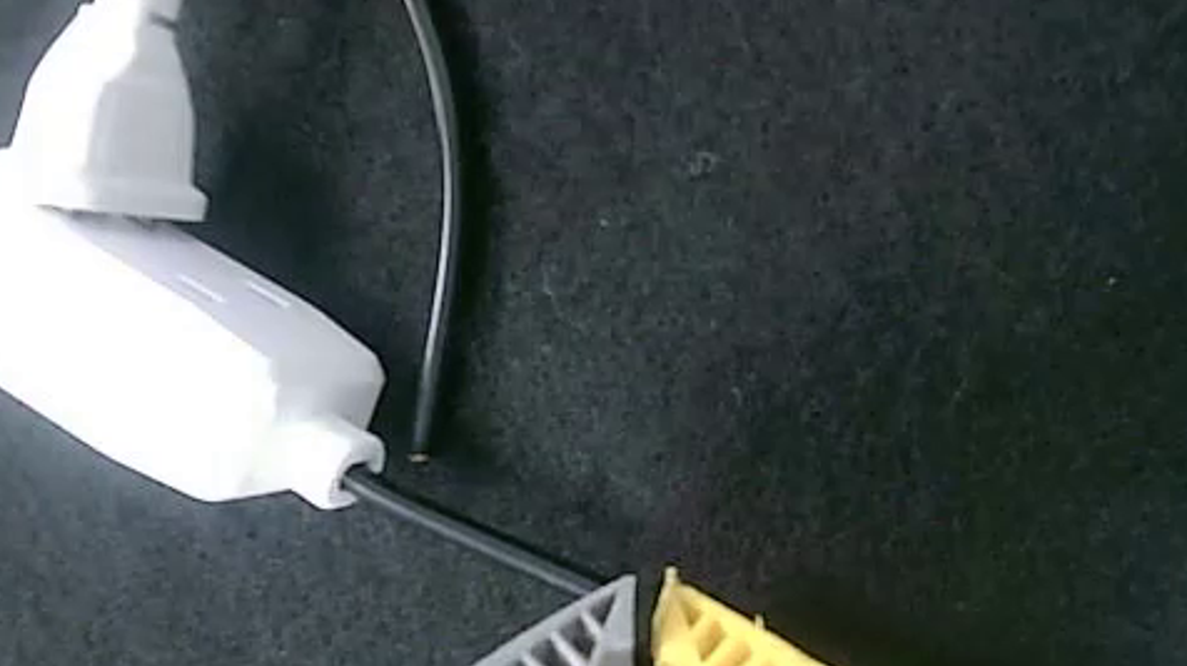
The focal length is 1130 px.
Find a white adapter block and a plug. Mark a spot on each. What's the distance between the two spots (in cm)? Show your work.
White adapter block: pixel (185, 365), depth ≈ 12.9 cm
Plug: pixel (100, 140), depth ≈ 13.5 cm
Gap in the image plane ≈ 3.0 cm
Depth gap = 13.5 − 12.9 = 0.6 cm
Total distance = √(gap in the image plane² + depth gap²) = √(3.0² + 0.6²) = 3.1 cm
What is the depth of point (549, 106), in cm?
14.2
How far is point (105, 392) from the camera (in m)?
0.130
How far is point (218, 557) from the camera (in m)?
0.157
